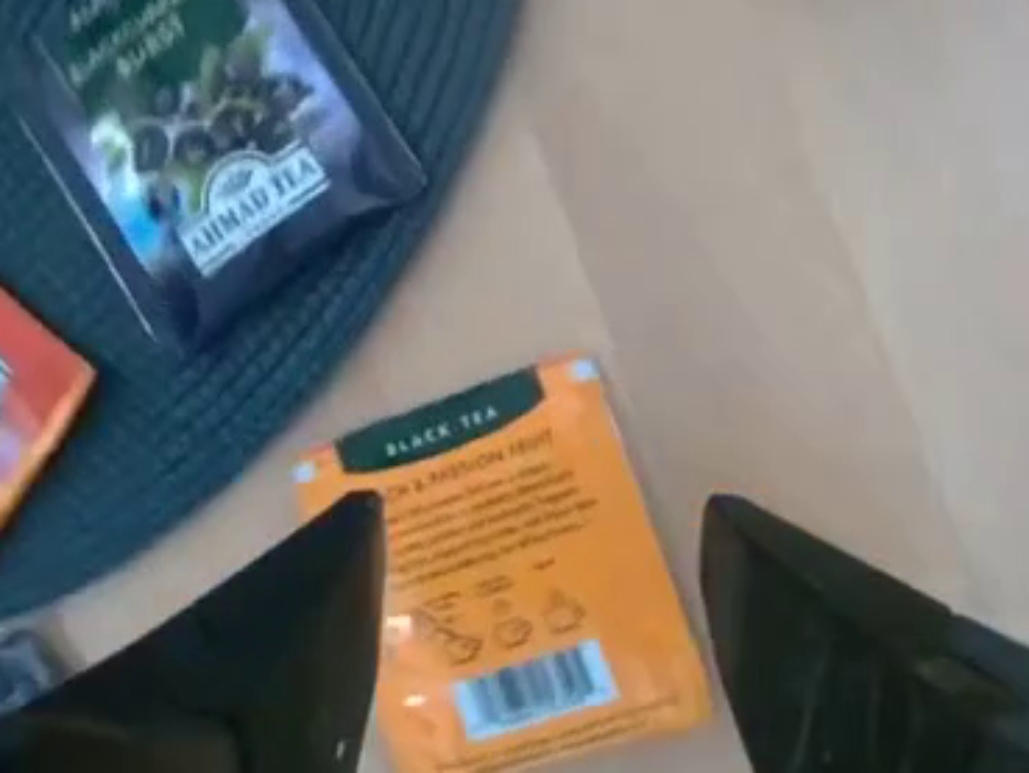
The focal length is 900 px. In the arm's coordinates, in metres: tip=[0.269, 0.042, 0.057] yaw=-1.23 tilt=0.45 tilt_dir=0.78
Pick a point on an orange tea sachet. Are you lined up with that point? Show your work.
Orange tea sachet: pixel (508, 573)
Going straight down, the gripper lands at: (588, 517)
Offset right in the picture ≈ -0.014 m
Offset up in the picture ≈ -0.011 m
Picture right, in the arm's axes = (cos(yaw), sin(yaw)) = (cos(-1.23), sin(-1.23)) = (0.334, -0.942)
Picture up, in the arm's axes = (-sin(yaw), cos(yaw)) = (0.942, 0.334)
Move = offset right × picture right + offset up × picture up = -0.014 × (0.334, -0.942) + (-0.011) × (0.942, 0.334) = (-0.015, 0.010) m
Target = tip + move = (0.269, 0.042) + (-0.015, 0.010) = (0.254, 0.052) m
Length of the move = √((-0.015)² + 0.010²) = 0.018 m
Lined up (within 0.02 m)? 0.018 < 0.02, so yes
